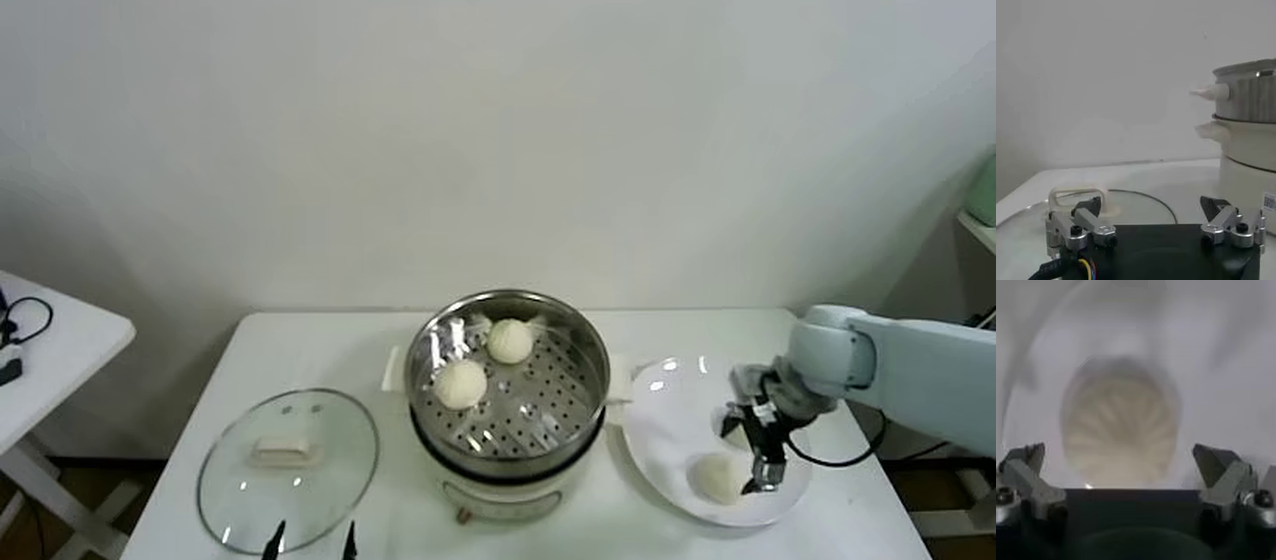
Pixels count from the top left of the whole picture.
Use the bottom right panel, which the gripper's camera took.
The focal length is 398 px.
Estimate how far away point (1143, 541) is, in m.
0.130
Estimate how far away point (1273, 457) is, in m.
0.299
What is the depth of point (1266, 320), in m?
0.297
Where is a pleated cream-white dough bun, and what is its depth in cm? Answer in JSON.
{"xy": [1119, 424], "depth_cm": 28.6}
